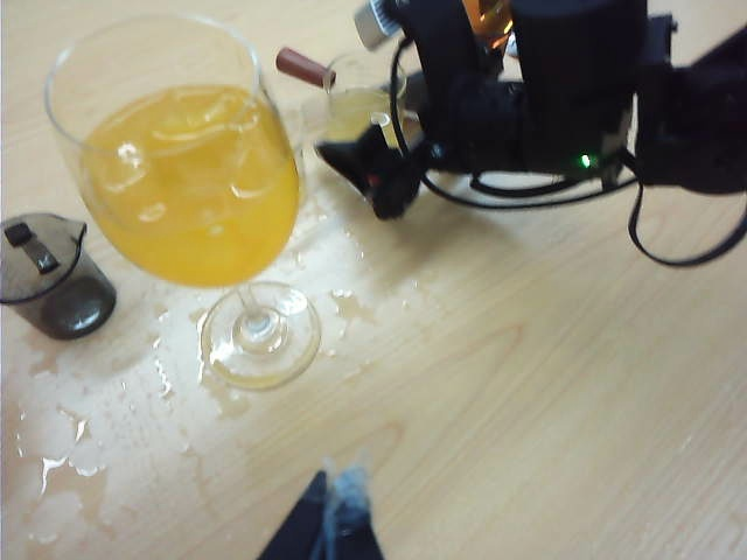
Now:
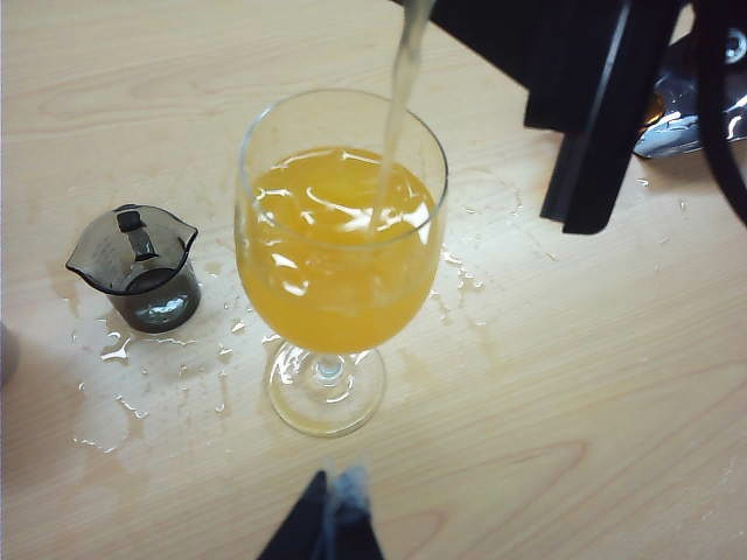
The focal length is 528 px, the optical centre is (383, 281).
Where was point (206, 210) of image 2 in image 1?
hidden
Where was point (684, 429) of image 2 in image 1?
[608, 288]
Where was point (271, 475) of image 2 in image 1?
[227, 436]
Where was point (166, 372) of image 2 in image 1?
[99, 372]
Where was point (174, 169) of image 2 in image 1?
[61, 182]
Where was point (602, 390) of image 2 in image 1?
[526, 274]
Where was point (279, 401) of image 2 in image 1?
[220, 368]
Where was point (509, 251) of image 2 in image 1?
hidden
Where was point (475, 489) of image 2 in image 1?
[427, 393]
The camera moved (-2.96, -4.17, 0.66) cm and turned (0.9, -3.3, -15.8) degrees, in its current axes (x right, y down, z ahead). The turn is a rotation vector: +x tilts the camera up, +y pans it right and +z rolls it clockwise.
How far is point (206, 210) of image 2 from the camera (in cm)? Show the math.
Same point in image 1: hidden, so can't triangulate
Depth by eye ≈ 38.5 cm
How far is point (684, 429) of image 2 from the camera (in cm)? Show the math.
Same point in image 1: (608, 288)
Lens distortion: small
Without the rotation = (608, 288) rotated by (-0.9, 3.3, 15.8) degrees = (633, 363)
Parallax in y = 363 - 429 = -66 px
Pixels from centre = 363 - 281 = 82 px
Depth = (focal length · move down - pixels from centre · move ahead) / parallax = (528 · (-4.17) - 82 · 0.66) / (-66) = (-2201.76 - 54.12) / (-66) = -2255.88 / (-66) = 34.2 cm
